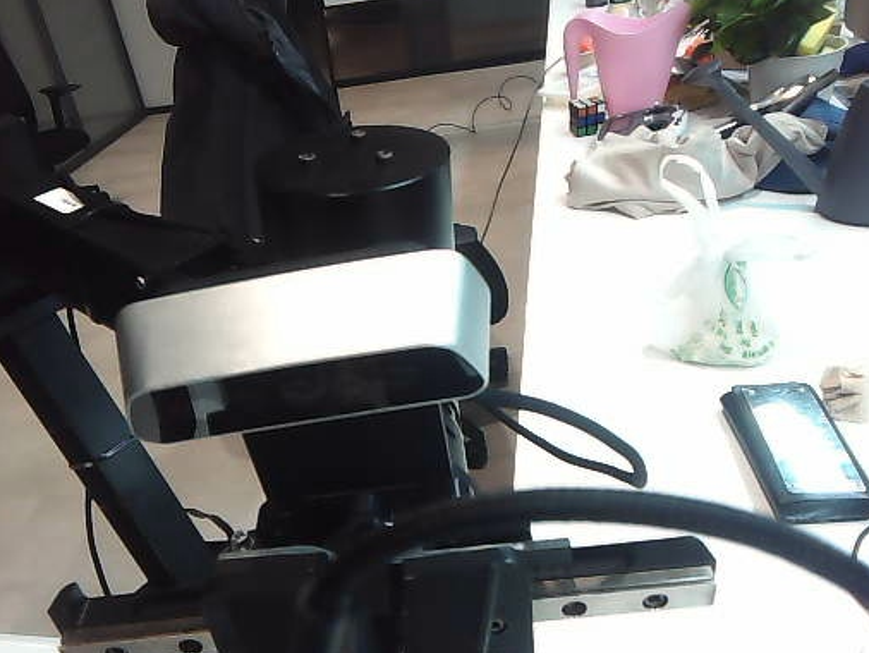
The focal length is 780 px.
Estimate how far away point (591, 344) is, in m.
0.941
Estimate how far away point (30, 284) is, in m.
0.475
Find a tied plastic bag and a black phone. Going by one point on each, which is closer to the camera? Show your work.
Tied plastic bag: pixel (723, 330), depth: about 84.6 cm
Black phone: pixel (811, 476), depth: about 67.3 cm
Compare the depths: 67.3 < 84.6
Closer: black phone
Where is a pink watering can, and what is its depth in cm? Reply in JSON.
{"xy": [632, 47], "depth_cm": 144.5}
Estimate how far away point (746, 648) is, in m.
0.572
